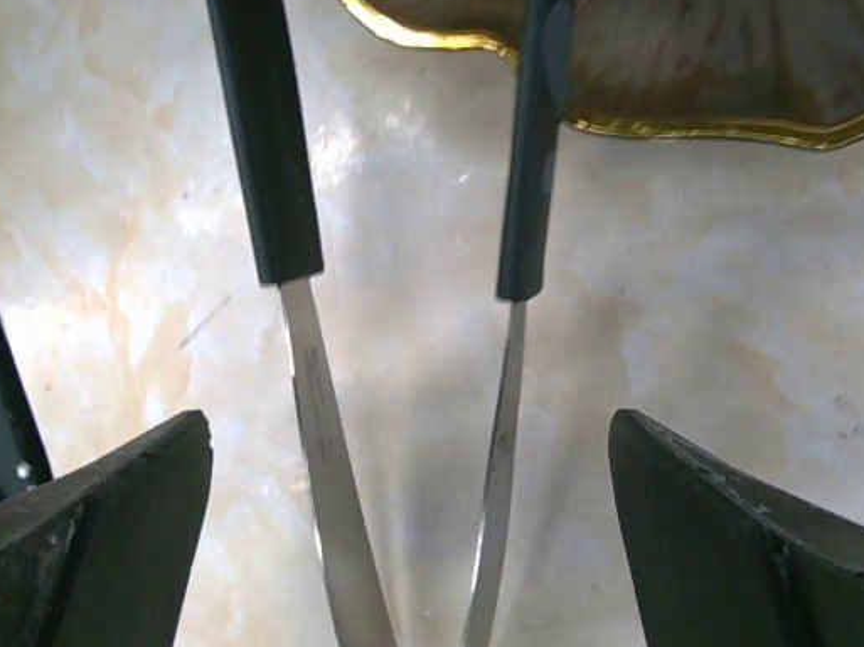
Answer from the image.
> does the gripper's pointing line pass within 4 cm of the gold-rimmed scalloped plate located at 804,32
no
> In the approach direction, what's the distance between the fingertips and the gold-rimmed scalloped plate?
5.3 cm
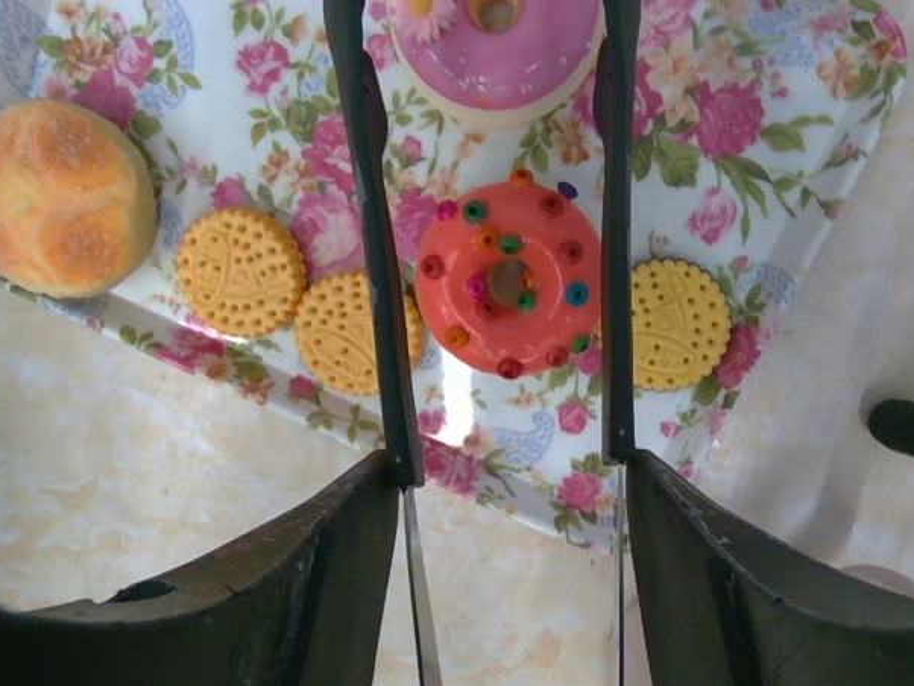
> In the approach direction, what's the distance between the fingertips and the bun located at 53,175?
10.5 cm
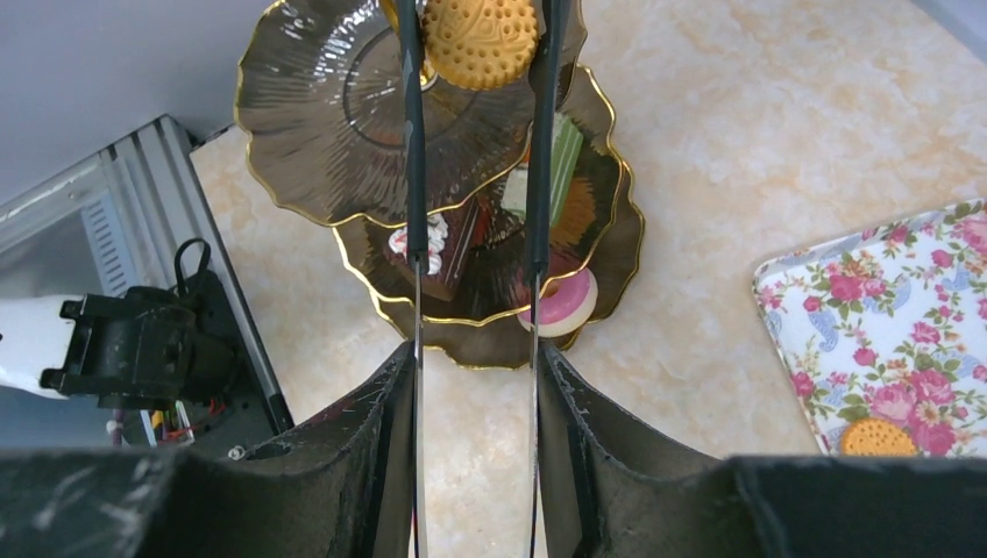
> In the approach direction, what's the distance between the fingertips and the gold-rimmed scalloped plate located at 320,99?
15.0 cm
